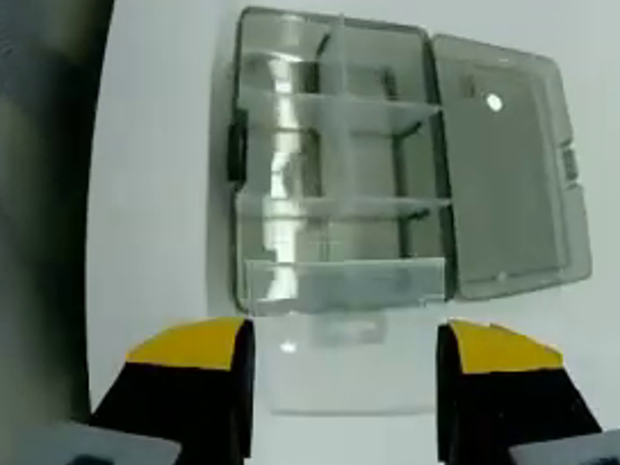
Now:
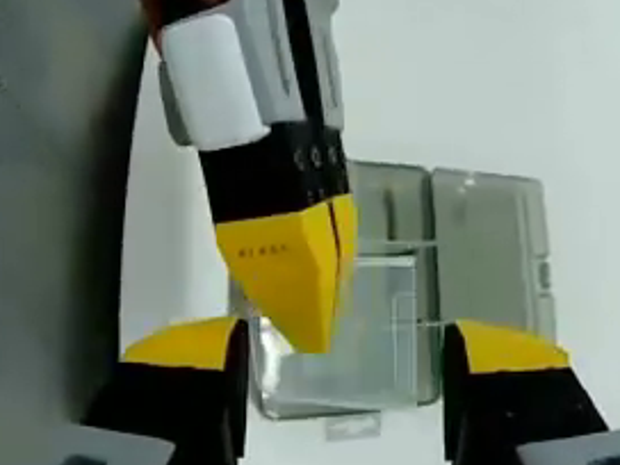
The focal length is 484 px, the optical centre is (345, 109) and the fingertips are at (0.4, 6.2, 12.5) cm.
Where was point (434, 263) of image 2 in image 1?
[440, 131]
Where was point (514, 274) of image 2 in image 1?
[534, 159]
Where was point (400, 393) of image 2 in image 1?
[404, 290]
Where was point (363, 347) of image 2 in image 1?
[364, 228]
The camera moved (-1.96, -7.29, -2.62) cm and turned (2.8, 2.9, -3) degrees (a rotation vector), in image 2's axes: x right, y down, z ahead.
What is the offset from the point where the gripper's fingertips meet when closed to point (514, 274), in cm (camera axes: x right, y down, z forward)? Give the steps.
Same point in image 1: (534, 159)
Lens distortion: too large to triangulate
Estimated depth ~ 34.3 cm
Right of the camera ~ 13.0 cm
Down from the camera ~ 12.8 cm
From the fingertips = (right, down, depth) - fingertips = (13.0, 12.8, 34.3) - (0.4, 6.2, 12.5) = (12.6, 6.6, 21.8) cm
Is that point where the fingertips would close? no
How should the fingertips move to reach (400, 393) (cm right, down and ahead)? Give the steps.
Same point in image 1: (404, 290)
Lens distortion: too large to triangulate
Estimated depth ~ 27.1 cm
Right of the camera ~ 3.5 cm
Down from the camera ~ 18.2 cm
From the fingertips = (right, down, depth) - fingertips = (3.5, 18.2, 27.1) - (0.4, 6.2, 12.5) = (3.1, 12.0, 14.6) cm
Is that point where the fingertips would close? no
